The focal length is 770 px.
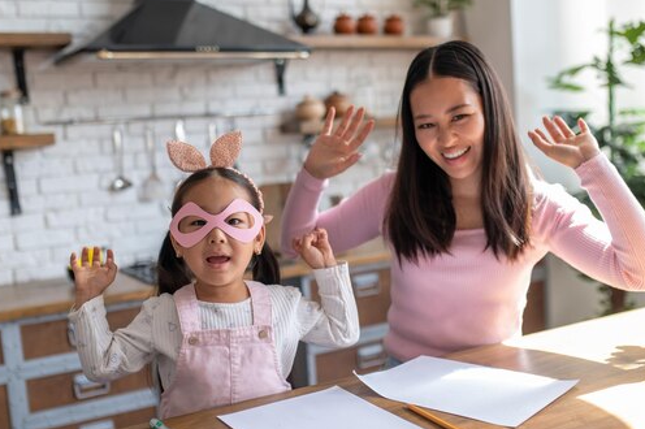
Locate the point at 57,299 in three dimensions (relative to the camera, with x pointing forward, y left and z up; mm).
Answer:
(2691, 933, -300)

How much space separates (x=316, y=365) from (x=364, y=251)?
1.80 ft

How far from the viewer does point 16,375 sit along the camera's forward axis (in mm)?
2600

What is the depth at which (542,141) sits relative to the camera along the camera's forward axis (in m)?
1.59

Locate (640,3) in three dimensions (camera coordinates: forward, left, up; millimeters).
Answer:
(3704, -1507, 1001)

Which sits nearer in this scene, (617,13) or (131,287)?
(131,287)

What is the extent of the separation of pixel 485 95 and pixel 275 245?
1913mm

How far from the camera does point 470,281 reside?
1.75 metres

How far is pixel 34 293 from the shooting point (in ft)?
9.47

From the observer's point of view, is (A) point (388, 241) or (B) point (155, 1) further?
(B) point (155, 1)

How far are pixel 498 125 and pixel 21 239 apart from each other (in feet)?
7.28

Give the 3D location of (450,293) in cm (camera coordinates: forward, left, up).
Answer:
(175, -29, -18)

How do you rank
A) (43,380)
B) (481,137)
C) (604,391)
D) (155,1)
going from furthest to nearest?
1. (155,1)
2. (43,380)
3. (481,137)
4. (604,391)

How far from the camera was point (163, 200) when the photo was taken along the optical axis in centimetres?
343

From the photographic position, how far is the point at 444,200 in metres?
1.82

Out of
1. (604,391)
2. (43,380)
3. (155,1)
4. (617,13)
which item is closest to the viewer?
(604,391)

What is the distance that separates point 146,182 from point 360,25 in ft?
4.26

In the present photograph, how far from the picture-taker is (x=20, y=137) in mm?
2948

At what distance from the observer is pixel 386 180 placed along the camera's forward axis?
2.00 metres

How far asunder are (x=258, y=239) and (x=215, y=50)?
5.31ft

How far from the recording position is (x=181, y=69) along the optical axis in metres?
3.46

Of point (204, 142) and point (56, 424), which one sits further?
point (204, 142)

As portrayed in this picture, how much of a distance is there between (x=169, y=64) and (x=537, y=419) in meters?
2.56
